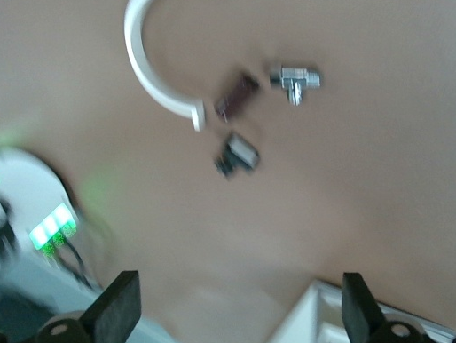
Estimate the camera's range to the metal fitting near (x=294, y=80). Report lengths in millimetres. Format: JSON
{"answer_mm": 400}

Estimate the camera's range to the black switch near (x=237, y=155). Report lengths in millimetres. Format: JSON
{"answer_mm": 463}

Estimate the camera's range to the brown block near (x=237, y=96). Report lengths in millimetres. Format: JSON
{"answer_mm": 417}

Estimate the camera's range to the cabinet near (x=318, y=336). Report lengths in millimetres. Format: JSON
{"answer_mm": 520}

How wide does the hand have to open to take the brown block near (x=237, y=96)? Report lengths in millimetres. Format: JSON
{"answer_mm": 29}

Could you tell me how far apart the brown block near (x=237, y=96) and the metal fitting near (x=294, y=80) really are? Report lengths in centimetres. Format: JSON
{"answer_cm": 7.2}

